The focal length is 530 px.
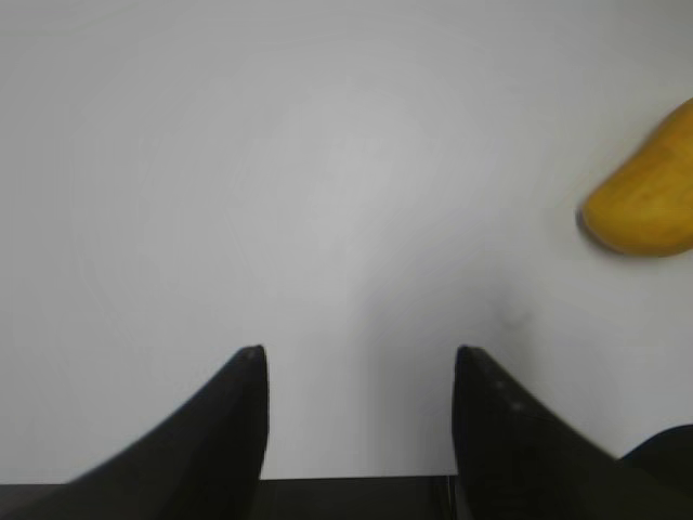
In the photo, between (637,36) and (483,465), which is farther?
(637,36)

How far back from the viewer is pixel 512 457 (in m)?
0.083

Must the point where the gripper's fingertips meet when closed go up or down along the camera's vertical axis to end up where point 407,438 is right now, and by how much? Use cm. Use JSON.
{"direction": "down", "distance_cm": 8.2}

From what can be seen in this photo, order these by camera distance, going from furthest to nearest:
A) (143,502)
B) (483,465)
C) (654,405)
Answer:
(654,405), (483,465), (143,502)

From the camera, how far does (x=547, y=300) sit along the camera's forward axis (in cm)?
31.9

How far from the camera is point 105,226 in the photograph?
33.7 centimetres

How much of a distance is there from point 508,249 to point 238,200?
0.553 ft

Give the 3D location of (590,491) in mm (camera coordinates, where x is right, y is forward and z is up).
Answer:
(31, 68, -31)

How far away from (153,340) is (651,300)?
29.9 centimetres

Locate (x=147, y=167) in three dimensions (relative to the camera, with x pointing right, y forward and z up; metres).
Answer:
(-0.128, 0.337, 0.049)

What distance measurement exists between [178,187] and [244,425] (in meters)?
0.262

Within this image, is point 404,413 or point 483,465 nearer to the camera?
point 483,465

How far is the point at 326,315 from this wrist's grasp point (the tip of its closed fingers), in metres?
0.204

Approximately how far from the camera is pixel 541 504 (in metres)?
0.070

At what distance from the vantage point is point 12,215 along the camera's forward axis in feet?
1.122

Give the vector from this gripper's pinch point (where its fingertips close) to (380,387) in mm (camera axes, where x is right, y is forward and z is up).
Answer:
(16, 198, -53)

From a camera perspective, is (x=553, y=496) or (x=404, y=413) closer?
(x=553, y=496)

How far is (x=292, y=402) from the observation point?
0.321 metres

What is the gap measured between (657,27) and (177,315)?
33.7cm

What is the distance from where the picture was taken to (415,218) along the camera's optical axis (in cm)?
32.3

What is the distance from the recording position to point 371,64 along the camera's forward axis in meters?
0.334

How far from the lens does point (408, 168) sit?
0.327m

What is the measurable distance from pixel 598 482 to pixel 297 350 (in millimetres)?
263

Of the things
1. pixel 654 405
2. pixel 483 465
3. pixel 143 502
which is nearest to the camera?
pixel 143 502

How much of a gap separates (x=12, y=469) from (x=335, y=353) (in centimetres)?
21.1

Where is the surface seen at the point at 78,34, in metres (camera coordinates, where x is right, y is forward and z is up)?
(-0.175, 0.346, 0.136)

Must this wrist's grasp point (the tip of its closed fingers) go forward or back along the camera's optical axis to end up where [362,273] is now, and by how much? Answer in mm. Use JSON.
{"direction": "forward", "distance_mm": 203}
